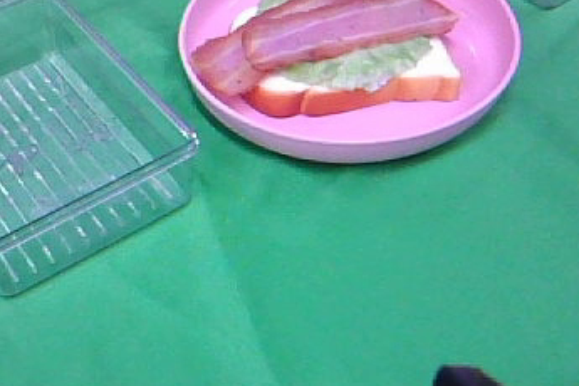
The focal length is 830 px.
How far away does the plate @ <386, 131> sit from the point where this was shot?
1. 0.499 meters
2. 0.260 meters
1.
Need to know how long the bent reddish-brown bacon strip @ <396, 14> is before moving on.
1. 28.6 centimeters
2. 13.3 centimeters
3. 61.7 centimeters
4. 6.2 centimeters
2.
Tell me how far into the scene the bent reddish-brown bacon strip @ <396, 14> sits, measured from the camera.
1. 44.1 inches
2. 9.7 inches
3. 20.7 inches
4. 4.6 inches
3.
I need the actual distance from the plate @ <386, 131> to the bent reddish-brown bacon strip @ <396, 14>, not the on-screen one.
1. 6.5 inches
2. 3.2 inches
2.
